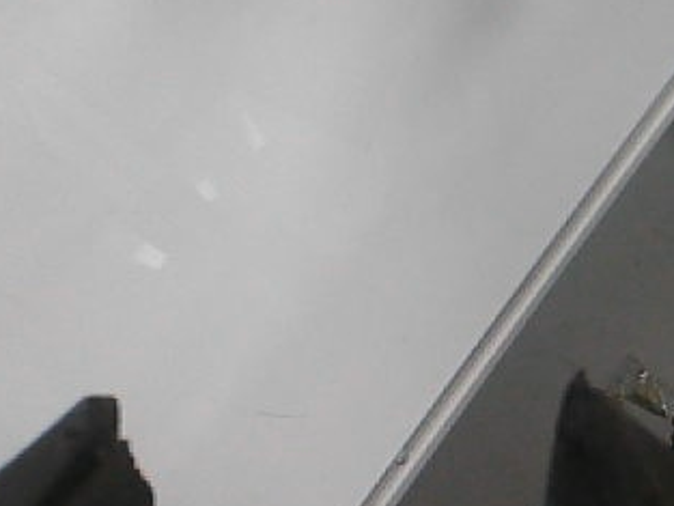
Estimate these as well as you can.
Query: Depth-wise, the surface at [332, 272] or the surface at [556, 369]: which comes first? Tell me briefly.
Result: The surface at [332, 272], I think.
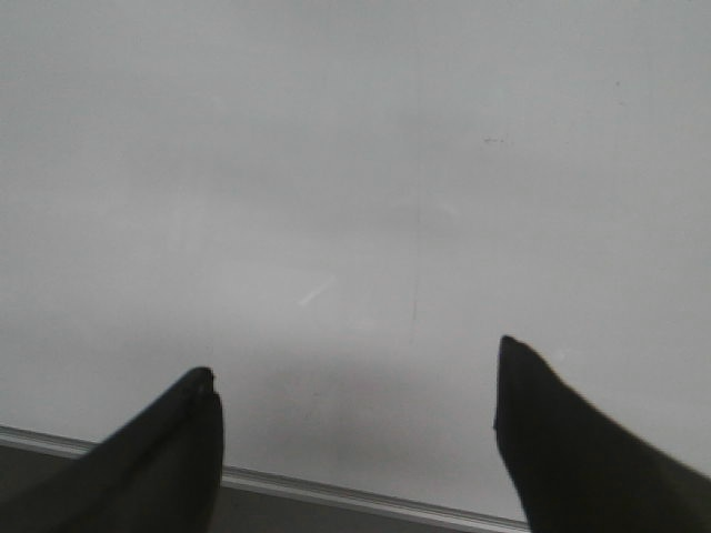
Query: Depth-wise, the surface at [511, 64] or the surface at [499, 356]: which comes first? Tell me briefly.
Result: The surface at [511, 64], I think.
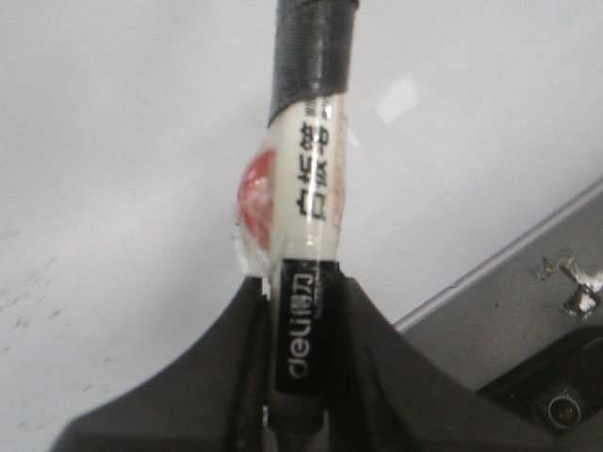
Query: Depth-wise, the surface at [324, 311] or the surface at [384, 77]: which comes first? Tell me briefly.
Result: The surface at [324, 311], I think.
